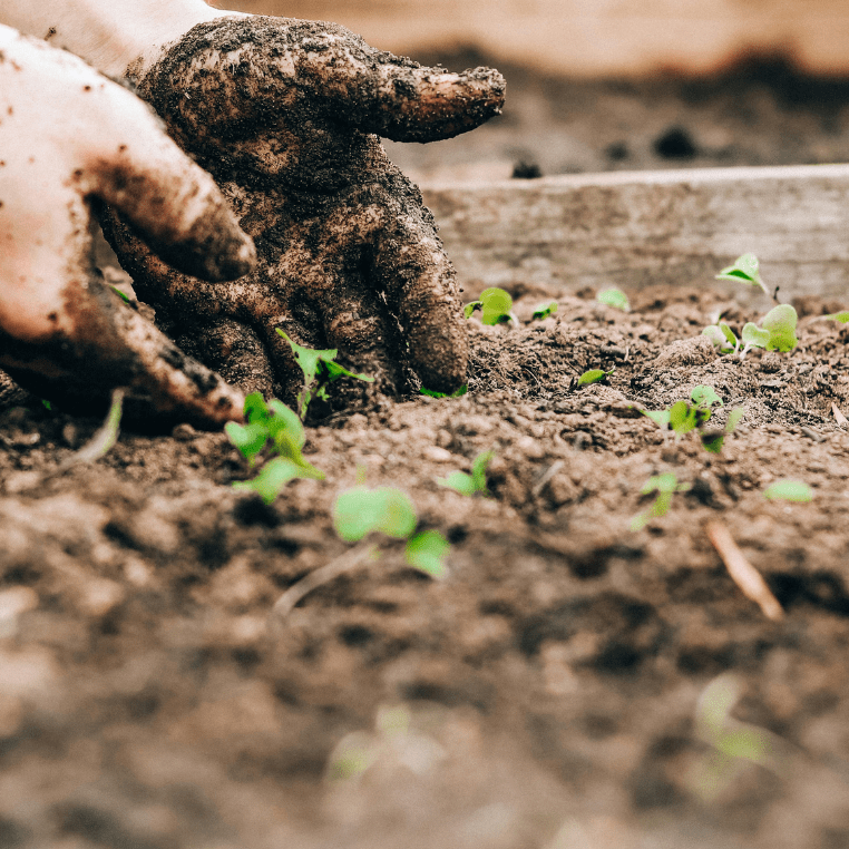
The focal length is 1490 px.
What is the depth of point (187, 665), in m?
0.484
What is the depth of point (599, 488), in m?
0.588
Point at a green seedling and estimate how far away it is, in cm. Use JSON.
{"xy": [728, 739], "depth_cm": 45.8}
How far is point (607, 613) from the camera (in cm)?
51.1
